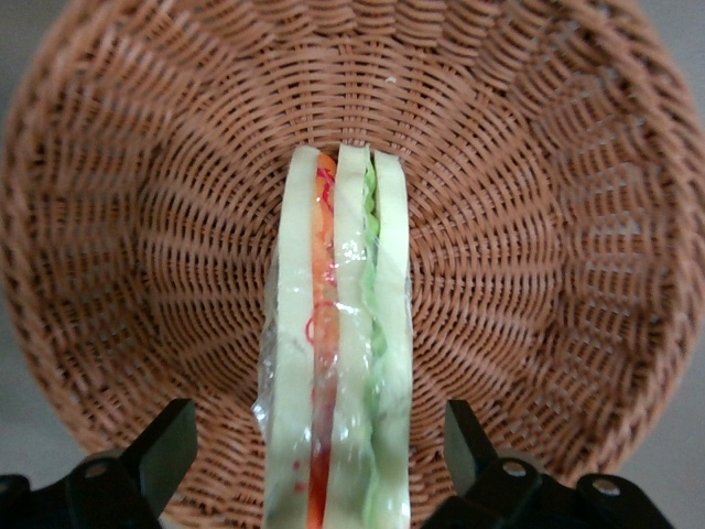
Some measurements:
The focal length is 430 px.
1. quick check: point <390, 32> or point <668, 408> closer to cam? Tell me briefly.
Depth-wise, of point <390, 32> and point <668, 408>, the nearer is point <390, 32>.
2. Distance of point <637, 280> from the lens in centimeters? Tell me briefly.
The camera sees point <637, 280> at a depth of 18.3 centimetres.
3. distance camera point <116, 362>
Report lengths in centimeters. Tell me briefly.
From the lens, point <116, 362> is about 21.5 centimetres away.
